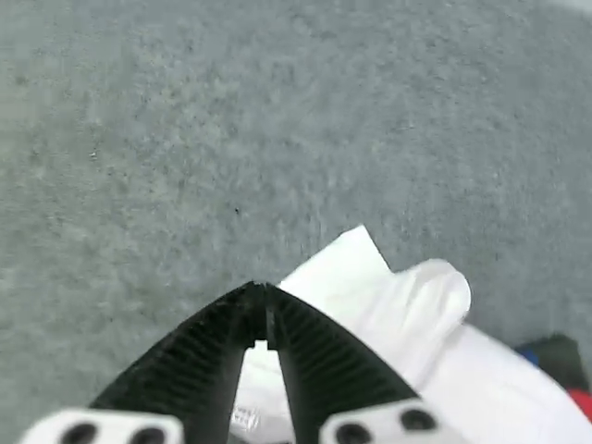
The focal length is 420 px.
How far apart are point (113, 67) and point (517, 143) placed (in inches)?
11.91

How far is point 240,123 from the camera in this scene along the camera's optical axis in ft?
0.961

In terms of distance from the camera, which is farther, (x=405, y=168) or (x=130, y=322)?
(x=405, y=168)

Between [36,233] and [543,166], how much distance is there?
354mm

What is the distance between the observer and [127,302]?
239mm

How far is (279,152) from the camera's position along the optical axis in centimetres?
29.2

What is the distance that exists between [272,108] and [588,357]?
0.279 meters

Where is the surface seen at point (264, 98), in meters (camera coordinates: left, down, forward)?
(0.019, -0.085, 0.304)

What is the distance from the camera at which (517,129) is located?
0.334 m

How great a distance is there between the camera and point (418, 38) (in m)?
0.344

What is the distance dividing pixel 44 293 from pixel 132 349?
57 millimetres

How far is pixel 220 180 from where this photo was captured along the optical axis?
275 mm

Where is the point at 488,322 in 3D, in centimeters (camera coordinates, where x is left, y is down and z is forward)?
(-13.1, 7.0, 27.8)

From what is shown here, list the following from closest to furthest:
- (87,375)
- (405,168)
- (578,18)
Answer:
(87,375) → (405,168) → (578,18)

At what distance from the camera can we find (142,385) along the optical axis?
84 mm

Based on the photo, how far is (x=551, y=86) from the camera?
1.166 feet

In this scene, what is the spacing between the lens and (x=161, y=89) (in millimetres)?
287

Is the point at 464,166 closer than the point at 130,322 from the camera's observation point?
No

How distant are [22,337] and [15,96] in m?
0.147

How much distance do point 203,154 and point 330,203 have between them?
91 millimetres

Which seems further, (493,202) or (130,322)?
(493,202)

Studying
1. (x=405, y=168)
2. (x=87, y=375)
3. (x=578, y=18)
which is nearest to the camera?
(x=87, y=375)

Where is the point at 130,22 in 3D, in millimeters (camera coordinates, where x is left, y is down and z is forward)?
(112, -136, 297)
